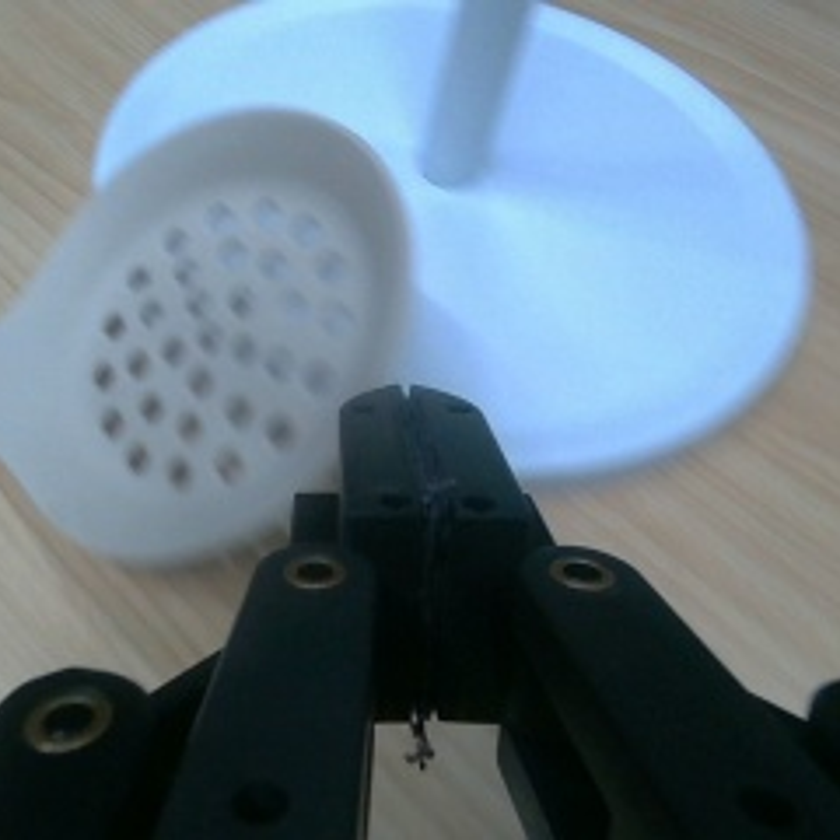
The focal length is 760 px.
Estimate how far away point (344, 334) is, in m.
0.150
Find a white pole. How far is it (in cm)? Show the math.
Position in the image: (481, 54)
Edge pixels: (438, 79), (502, 98)
Size in pixels = √((502 - 438)² + (98 - 79)²) = 67 px
Physical size ≈ 1.8 cm
Distance = focal length × physical size / size in pixels = 760 × 1.8 / 67 = 20.4 cm
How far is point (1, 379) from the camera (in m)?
0.187
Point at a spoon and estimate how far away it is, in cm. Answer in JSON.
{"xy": [162, 376], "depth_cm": 17.3}
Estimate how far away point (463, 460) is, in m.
0.091
